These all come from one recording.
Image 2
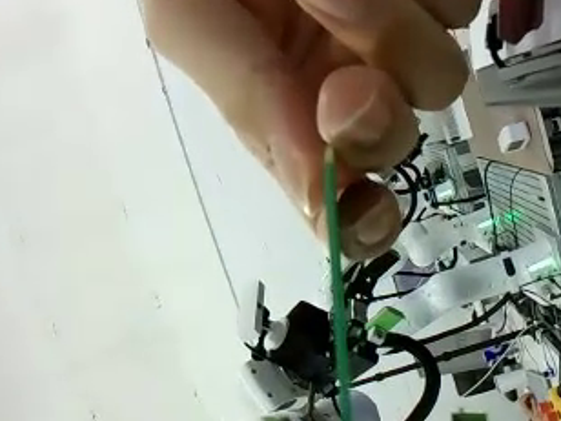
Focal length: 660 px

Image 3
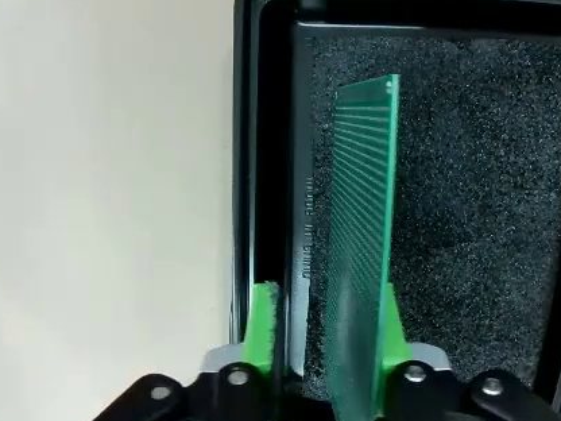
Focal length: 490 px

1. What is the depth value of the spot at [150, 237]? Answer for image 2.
4.1m
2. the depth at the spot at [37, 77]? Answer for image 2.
3.9m
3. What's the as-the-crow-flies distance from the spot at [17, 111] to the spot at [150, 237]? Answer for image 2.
1.2m
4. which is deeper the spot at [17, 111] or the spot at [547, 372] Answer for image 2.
the spot at [17, 111]
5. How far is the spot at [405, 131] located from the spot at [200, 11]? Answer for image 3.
0.1m
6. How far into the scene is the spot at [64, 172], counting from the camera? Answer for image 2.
4.0m
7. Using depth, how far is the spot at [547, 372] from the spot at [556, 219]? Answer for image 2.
0.8m
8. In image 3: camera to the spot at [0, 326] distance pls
0.3m
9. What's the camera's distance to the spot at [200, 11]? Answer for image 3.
0.2m
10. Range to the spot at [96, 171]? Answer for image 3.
0.2m
